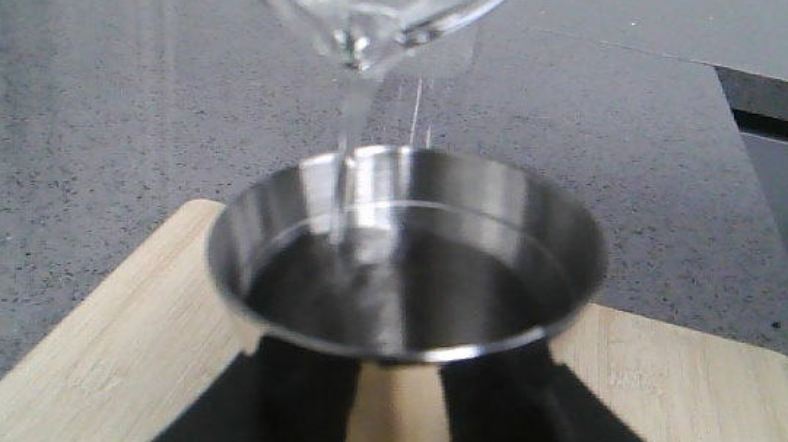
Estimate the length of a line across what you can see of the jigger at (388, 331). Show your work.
Actual span ~ 3.9 cm
Edge pixels: (210, 239), (506, 393)
Span in the image = sqrt((506 - 210)**2 + (393 - 239)**2) = 334 px
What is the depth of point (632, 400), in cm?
26.9
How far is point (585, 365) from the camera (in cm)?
28.2
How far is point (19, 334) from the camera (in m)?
0.279
